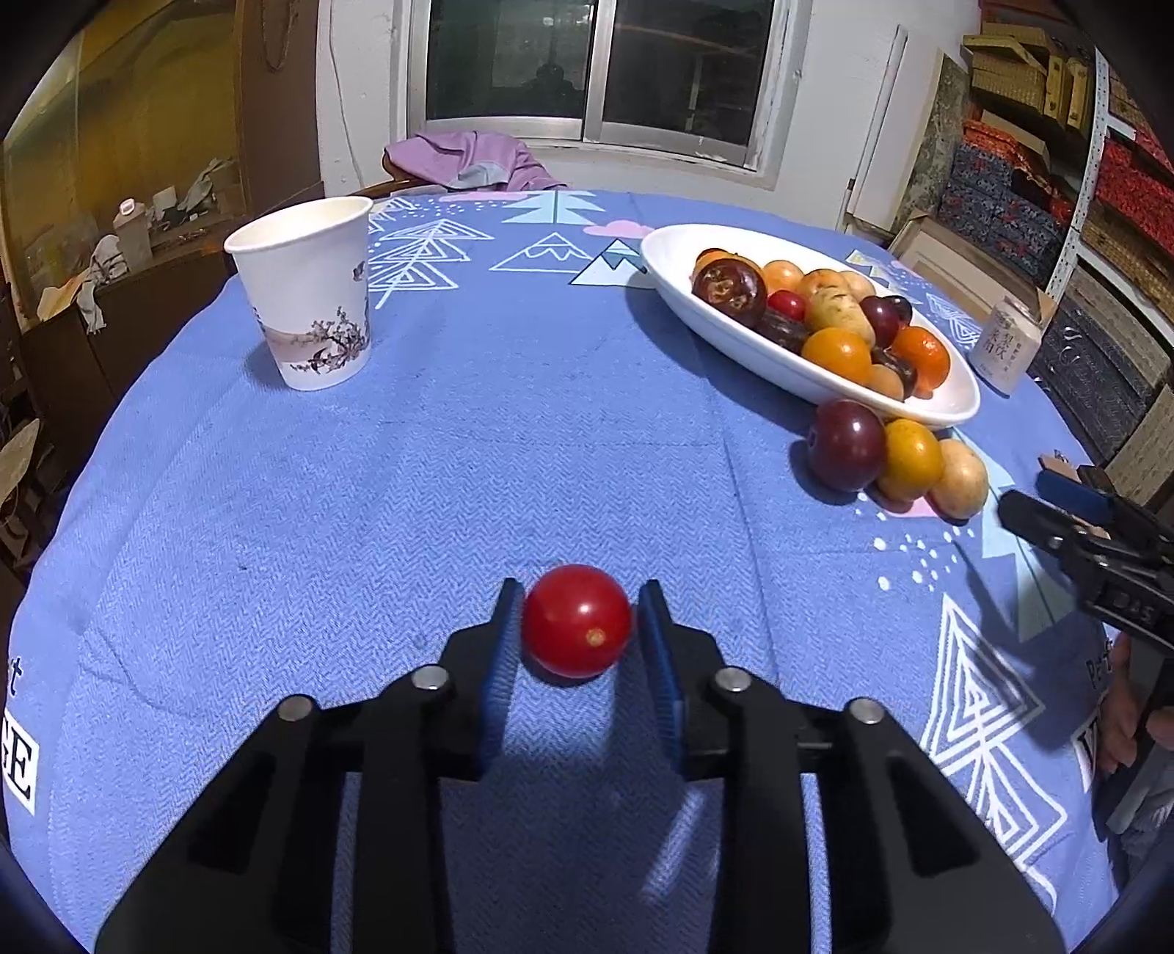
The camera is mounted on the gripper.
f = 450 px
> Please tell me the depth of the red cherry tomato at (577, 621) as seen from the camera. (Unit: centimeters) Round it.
The estimated depth of the red cherry tomato at (577, 621) from the camera is 10 cm.
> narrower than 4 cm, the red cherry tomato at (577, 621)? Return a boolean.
true
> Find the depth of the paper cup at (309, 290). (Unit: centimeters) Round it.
The paper cup at (309, 290) appears at a camera distance of 15 cm.
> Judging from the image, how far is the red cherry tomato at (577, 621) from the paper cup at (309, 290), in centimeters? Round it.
The direct distance between the red cherry tomato at (577, 621) and the paper cup at (309, 290) works out to 17 cm.
